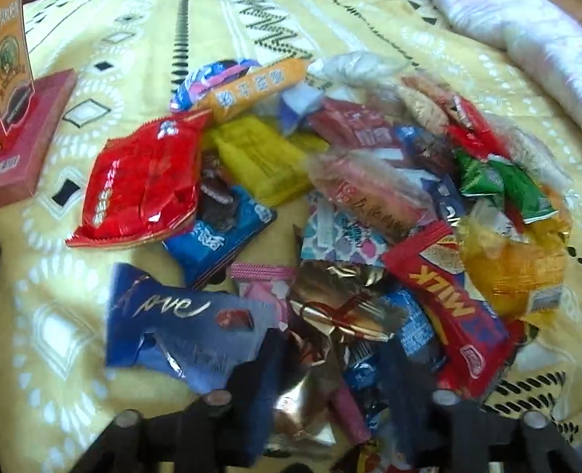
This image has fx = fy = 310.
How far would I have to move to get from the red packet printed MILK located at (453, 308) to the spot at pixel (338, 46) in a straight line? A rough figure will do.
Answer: 404 mm.
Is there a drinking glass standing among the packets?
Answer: No, there isn't
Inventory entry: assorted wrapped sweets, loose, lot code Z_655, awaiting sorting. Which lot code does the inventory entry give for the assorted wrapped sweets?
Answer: Z_655
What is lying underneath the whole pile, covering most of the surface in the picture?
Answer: A yellow patterned cloth
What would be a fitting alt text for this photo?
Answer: A colorful heap of wrapped sweets and snacks lies on a patterned yellow cloth, with dark gripper fingers in front.
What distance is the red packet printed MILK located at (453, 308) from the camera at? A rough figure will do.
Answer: 130 mm.
